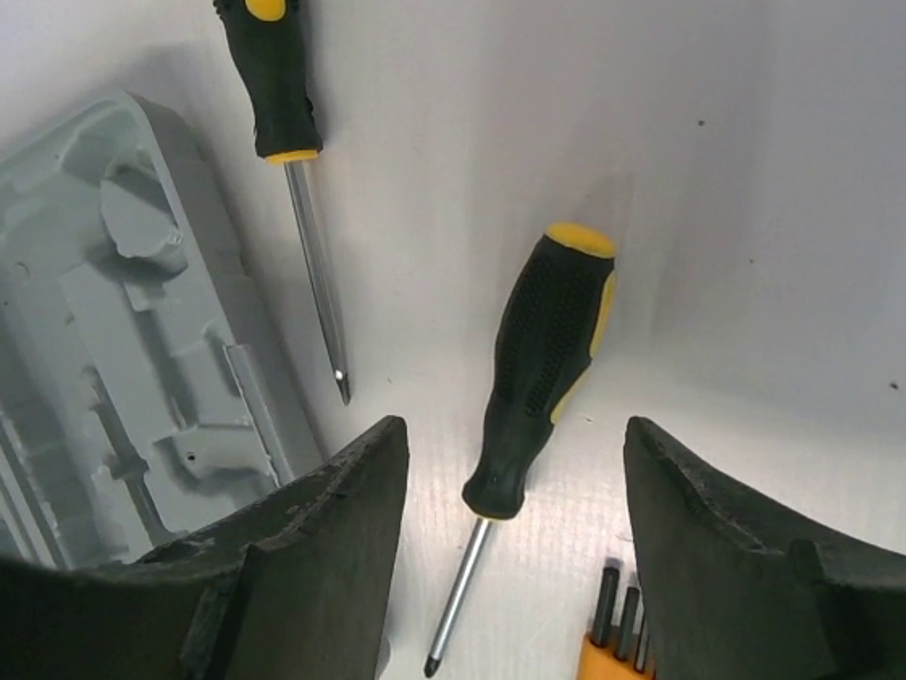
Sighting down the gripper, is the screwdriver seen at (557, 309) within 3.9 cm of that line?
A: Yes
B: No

A

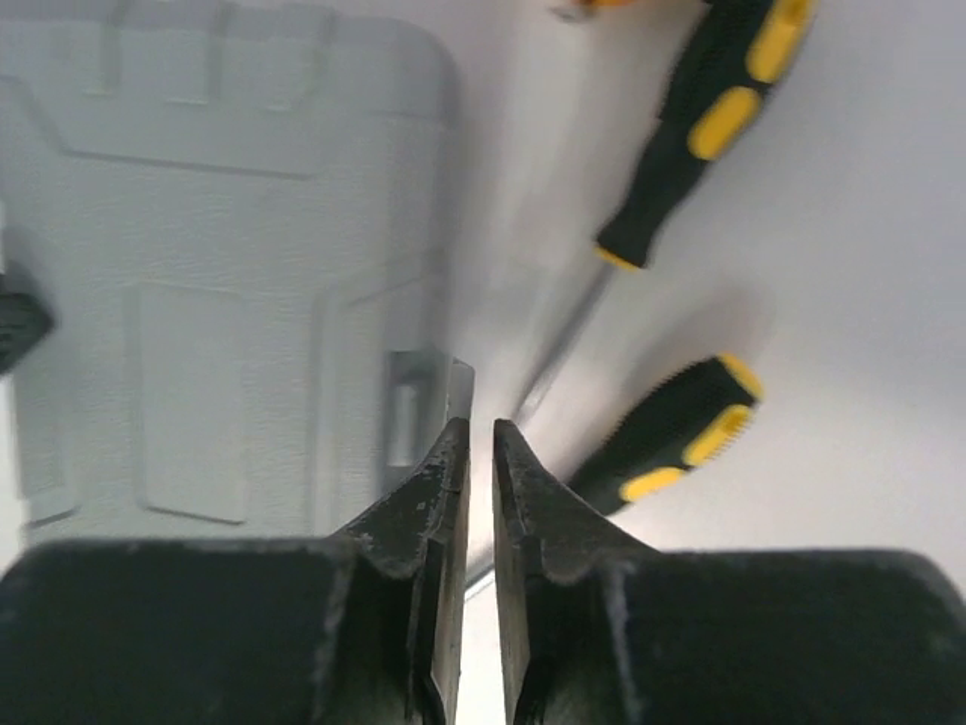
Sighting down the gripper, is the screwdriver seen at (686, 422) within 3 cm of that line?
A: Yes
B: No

B

